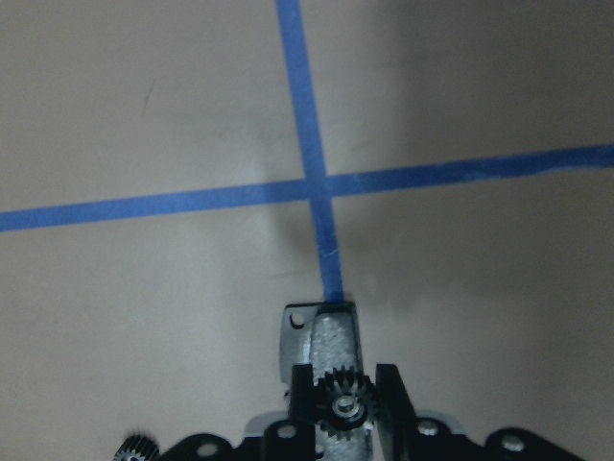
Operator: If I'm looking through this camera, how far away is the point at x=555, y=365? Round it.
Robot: 0.20 metres
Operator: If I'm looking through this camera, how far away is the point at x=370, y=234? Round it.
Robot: 0.20 metres
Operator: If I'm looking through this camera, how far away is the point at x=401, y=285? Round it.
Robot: 0.20 metres
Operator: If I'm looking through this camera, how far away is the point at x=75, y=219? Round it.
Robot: 0.21 metres
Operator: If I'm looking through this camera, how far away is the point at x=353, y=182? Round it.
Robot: 0.19 metres
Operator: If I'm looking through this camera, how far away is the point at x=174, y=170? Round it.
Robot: 0.20 metres
